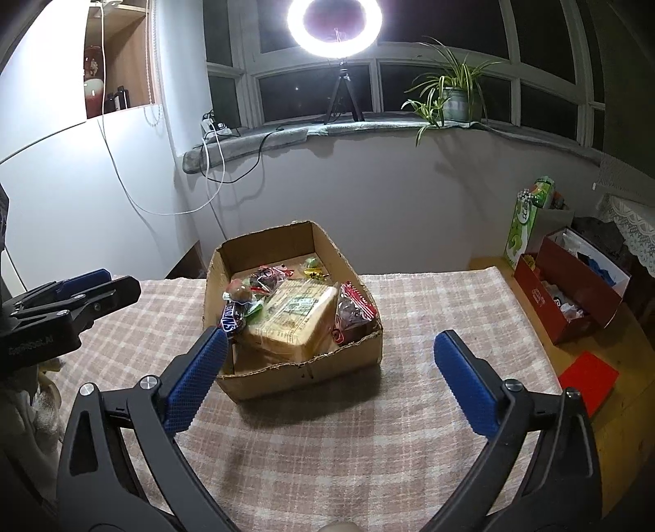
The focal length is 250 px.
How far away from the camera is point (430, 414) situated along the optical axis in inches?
7.44

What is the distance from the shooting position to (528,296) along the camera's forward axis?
563mm

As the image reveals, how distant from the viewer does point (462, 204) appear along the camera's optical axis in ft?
2.210

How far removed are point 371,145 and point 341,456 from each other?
659 millimetres

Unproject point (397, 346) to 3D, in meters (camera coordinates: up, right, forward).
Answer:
(-0.099, 0.076, 0.263)

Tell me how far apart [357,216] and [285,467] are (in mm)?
659

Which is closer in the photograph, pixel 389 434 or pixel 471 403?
pixel 471 403

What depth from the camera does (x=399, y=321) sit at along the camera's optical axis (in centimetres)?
29.4

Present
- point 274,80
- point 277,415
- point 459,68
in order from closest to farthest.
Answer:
point 277,415 < point 459,68 < point 274,80

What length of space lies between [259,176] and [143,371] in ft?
1.966

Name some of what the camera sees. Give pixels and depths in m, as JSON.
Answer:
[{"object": "tabletop", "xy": [328, 450], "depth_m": 0.173}]

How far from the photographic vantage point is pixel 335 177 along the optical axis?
2.216ft

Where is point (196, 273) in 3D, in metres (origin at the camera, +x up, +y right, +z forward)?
(-0.060, -0.512, 0.876)

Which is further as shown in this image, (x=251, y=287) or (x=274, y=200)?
(x=274, y=200)

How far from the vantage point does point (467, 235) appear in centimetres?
72.5

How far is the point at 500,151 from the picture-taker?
563mm

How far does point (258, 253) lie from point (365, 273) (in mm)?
491

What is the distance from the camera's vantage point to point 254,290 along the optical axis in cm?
30.4
